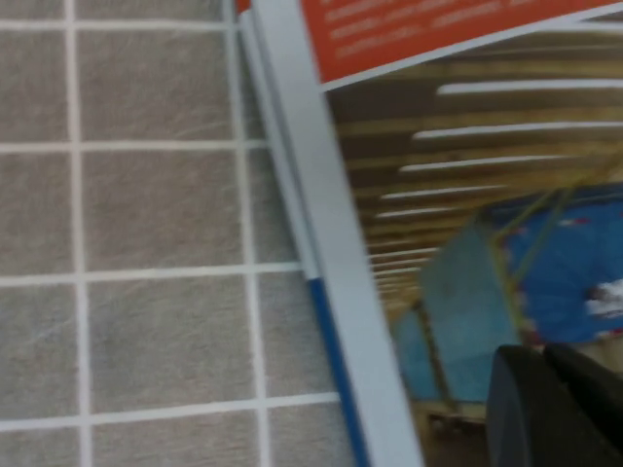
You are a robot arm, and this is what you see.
- From where this photo was taken, how far away is the point at x=317, y=347, in cm? Round it.
- 18 centimeters
- closer to camera: the point at x=207, y=100 or the point at x=411, y=401?
- the point at x=411, y=401
- From the camera, how far is the point at x=15, y=393, in cm? Round it.
- 17 centimeters
- i need the depth for the point at x=458, y=105
I need it in cm. Round it.
- 18 centimeters
- Find the real distance, not the image one, between the point at x=15, y=393 and the point at x=411, y=401. I need it in cm. Round it.
- 11 centimeters
